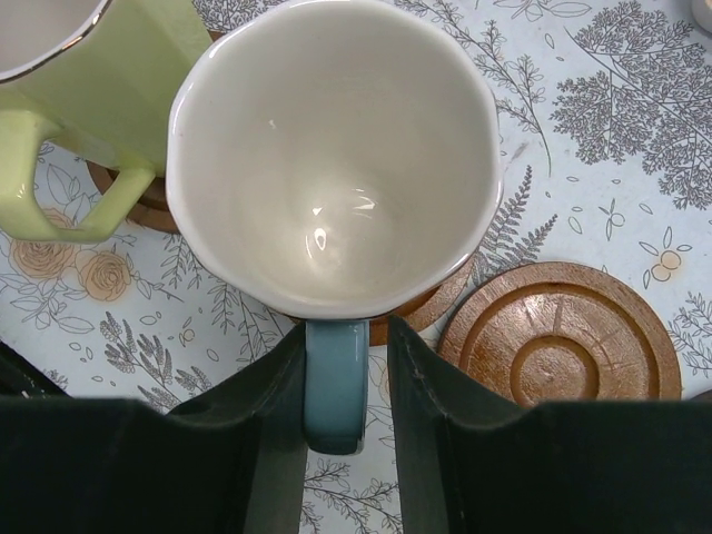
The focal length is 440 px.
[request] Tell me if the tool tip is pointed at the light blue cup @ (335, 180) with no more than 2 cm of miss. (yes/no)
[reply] No
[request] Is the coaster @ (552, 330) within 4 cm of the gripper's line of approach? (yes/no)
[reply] No
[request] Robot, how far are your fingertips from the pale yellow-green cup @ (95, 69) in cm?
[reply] Straight-line range from the fingertips to the pale yellow-green cup @ (95, 69): 10.9 cm.
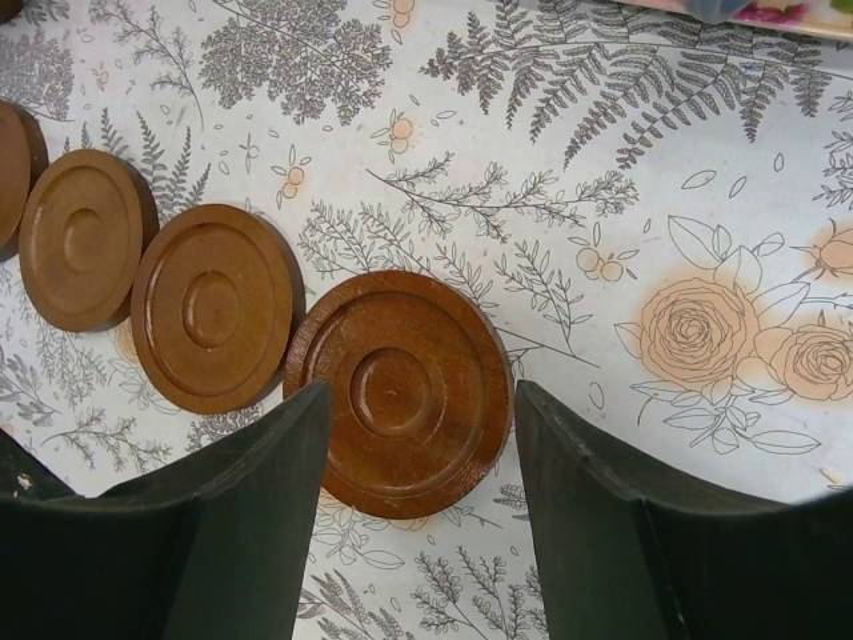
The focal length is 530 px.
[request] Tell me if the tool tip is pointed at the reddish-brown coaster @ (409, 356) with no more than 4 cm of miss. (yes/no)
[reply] No
